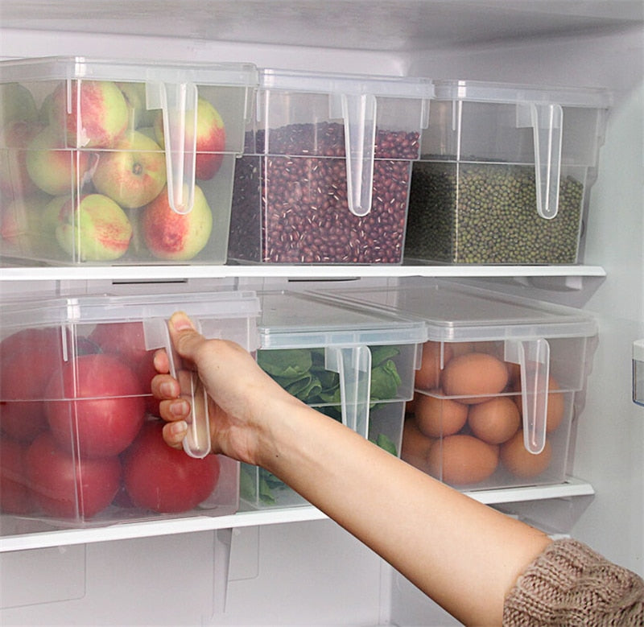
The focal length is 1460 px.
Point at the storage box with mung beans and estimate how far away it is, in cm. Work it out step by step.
Pixel: (505, 174)
Opposite edges: (410, 259), (604, 90)
Apparent size = sqrt((604 - 410)^2 + (259 - 90)^2) = 257 px
Actual size: about 22.1 cm
Depth = focal length * actual size / apparent size = 1460 * 22.1 / 257 = 125.5 cm
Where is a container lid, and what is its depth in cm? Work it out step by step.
Pixel: (475, 313)
Opposite edges: (337, 294), (596, 327)
Apparent size = sqrt((596 - 337)^2 + (327 - 294)^2) = 261 px
Actual size: about 23.3 cm
Depth = focal length * actual size / apparent size = 1460 * 23.3 / 261 = 130.3 cm
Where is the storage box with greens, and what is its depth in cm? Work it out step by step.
Pixel: (335, 373)
Opposite edges: (266, 506), (369, 308)
Apparent size = sqrt((369 - 266)^2 + (506 - 308)^2) = 223 px
Actual size: about 18.9 cm
Depth = focal length * actual size / apparent size = 1460 * 18.9 / 223 = 123.7 cm
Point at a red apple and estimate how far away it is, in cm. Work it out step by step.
Pixel: (95, 406)
Opposite edges: (89, 456), (101, 353)
Apparent size = sqrt((101 - 89)^2 + (456 - 353)^2) = 104 px
Actual size: about 8.1 cm
Depth = focal length * actual size / apparent size = 1460 * 8.1 / 104 = 113.7 cm
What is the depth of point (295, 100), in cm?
118.2
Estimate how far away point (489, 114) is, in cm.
124.0
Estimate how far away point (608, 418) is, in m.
1.27
